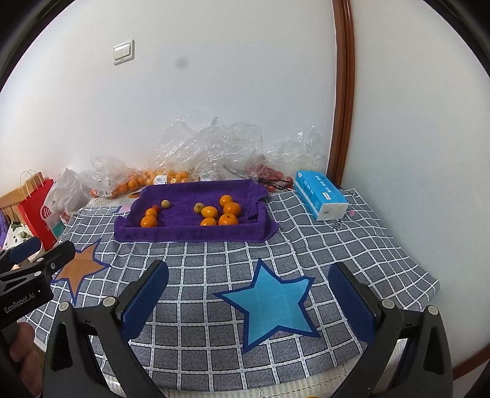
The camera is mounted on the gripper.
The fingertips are one hundred seventy-four millimetres off the table.
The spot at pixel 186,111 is two hundred sixteen millimetres above the table.
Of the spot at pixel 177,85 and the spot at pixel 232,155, the spot at pixel 177,85 is higher.
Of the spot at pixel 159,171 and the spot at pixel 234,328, the spot at pixel 234,328 is lower.
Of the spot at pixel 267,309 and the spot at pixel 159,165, the spot at pixel 267,309 is lower.
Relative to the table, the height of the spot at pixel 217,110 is two hundred twelve millimetres.
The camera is two hundred eighty millimetres above the table.
